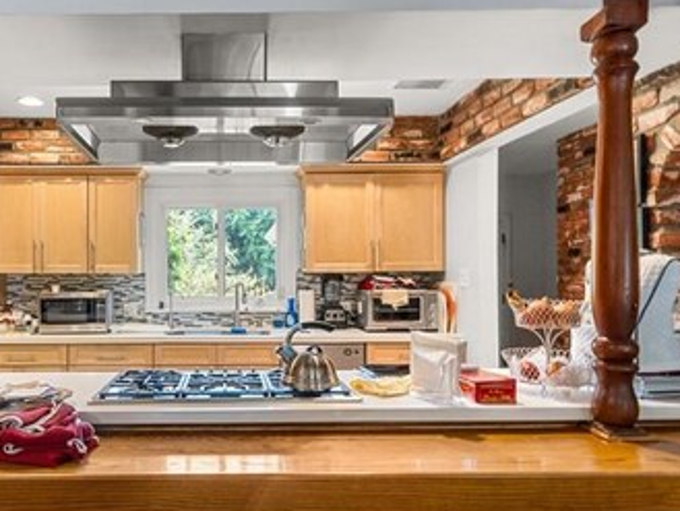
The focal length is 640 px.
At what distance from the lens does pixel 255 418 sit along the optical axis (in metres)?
2.03

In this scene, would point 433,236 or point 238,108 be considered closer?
point 238,108

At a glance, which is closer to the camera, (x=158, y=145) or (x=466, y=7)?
(x=466, y=7)

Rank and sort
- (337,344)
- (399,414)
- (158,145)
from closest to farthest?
(399,414) → (158,145) → (337,344)

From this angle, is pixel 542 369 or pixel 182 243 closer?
pixel 542 369

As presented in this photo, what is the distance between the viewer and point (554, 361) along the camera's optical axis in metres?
2.40

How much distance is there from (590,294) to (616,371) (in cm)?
37

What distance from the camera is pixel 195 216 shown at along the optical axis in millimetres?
5176

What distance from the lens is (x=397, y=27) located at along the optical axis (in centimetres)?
228

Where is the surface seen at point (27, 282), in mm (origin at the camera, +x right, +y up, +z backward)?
(-2479, -213, -4728)

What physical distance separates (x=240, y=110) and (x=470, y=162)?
9.48ft

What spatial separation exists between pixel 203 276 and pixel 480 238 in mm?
2160

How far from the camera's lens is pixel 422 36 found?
2.36 meters

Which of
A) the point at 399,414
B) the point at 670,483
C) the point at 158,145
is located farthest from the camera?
the point at 158,145

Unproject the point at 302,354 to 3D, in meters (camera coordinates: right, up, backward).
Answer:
(-0.14, -0.36, -2.31)

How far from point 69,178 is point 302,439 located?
133 inches

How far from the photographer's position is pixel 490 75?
2906 mm

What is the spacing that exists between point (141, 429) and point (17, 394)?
479 mm

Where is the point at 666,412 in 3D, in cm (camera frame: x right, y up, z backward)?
(102, -50, -224)

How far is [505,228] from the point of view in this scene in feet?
22.6

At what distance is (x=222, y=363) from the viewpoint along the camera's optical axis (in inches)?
174

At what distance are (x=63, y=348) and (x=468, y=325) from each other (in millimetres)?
2876

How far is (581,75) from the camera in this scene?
2952mm
